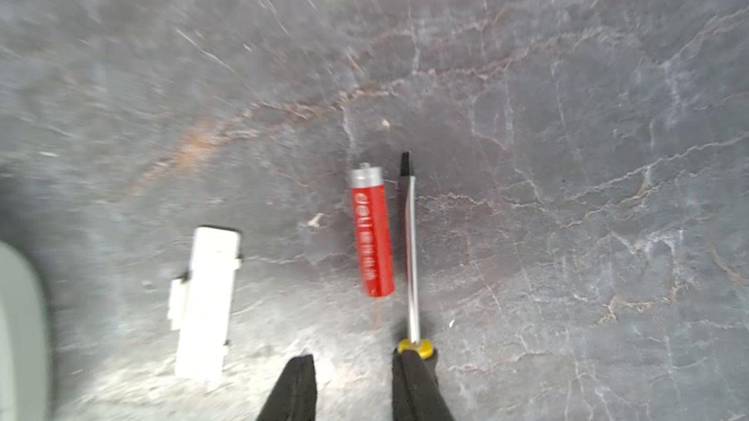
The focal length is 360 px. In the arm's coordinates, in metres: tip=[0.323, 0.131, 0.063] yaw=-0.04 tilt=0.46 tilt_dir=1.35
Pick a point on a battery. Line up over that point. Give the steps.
Battery: at (367, 176)
Where the gripper would land: (344, 307)
Gap right in the image: about 0.007 m
Gap up in the image: about 0.051 m
Image right, in the arm's axes = (cos(yaw), sin(yaw)) = (cos(-0.04), sin(-0.04)) = (0.999, -0.040)
Image up, in the arm's axes = (-sin(yaw), cos(yaw)) = (0.040, 0.999)
Move = gap right * image right + gap up * image up = 0.007 * (0.999, -0.040) + 0.051 * (0.040, 0.999) = (0.009, 0.051) m
New position = tip + move = (0.323, 0.131) + (0.009, 0.051) = (0.332, 0.182) m
Length of the move = sqrt(0.009^2 + 0.051^2) = 0.052 m
Lined up before moving (within 0.02 m)? 0.052 >= 0.02, so no
